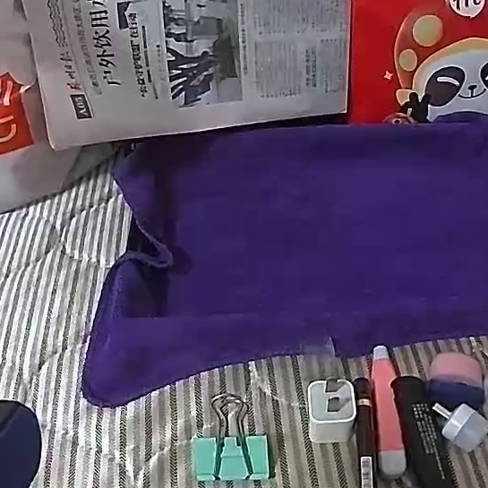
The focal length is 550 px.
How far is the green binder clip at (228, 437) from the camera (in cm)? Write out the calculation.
Actual span ≈ 4.0 cm
Edges: (195, 437), (267, 437)
Span in the image = 267 - 195 = 72 px
Depth = focal length * actual span / span in the image = 550 * 4.0 / 72 = 30.6 cm
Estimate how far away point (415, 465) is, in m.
0.281
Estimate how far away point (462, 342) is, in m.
0.351
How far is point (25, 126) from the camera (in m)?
0.388
